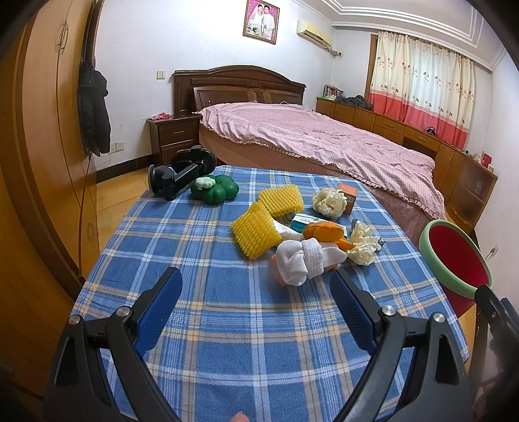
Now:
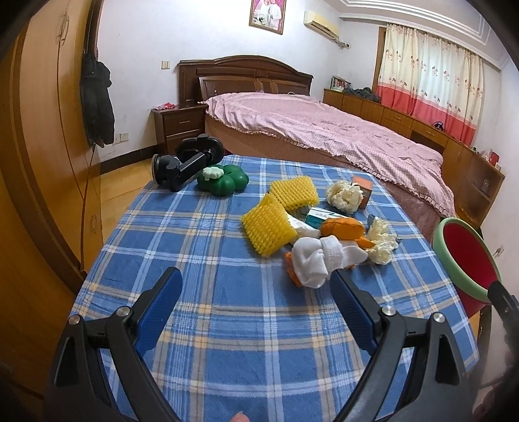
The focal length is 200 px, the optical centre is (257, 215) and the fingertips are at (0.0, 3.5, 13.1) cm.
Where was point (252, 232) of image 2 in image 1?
[240, 237]
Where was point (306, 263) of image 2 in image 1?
[288, 263]
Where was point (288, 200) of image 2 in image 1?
[275, 207]
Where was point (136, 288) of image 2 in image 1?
[134, 287]
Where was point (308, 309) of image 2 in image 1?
[292, 306]
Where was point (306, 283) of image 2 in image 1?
[288, 281]
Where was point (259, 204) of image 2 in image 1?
[247, 212]
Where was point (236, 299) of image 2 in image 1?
[225, 297]
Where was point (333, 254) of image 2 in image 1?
[313, 254]
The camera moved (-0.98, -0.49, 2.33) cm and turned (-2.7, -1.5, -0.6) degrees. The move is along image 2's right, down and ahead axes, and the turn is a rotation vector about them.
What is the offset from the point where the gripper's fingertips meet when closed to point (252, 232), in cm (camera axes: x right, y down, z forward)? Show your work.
Same point in image 1: (240, 237)
Lens distortion: small
Without the rotation = (240, 237) rotated by (2.7, 1.5, 0.6) degrees = (245, 227)
Parallax in x = 245 - 252 = -7 px, too small to triangulate
Depth by eye ≈ 26.3 cm
Right of the camera = (x - centre x) × depth / focal length = (252 - 257) × 26.3 / 200 = -0.7 cm
Down from the camera = (y - centre y) × depth / focal length = (232 - 215) × 26.3 / 200 = 2.2 cm
Offset = (right, down, depth) - fingertips = (-0.7, 2.2, 26.3) - (0.0, 3.5, 13.1) = (-0.7, -1.3, 13.2) cm
Would closing now pinch that exact spot? no
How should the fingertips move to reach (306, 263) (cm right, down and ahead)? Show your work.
Same point in image 1: (288, 263)
Lens distortion: too large to triangulate
Depth by eye ≈ 18.9 cm
Right of the camera ≈ 4.8 cm
Down from the camera ≈ 4.8 cm
Offset = (right, down, depth) - fingertips = (4.8, 4.8, 18.9) - (0.0, 3.5, 13.1) = (4.8, 1.3, 5.8) cm
Would closing now pinch that exact spot? no
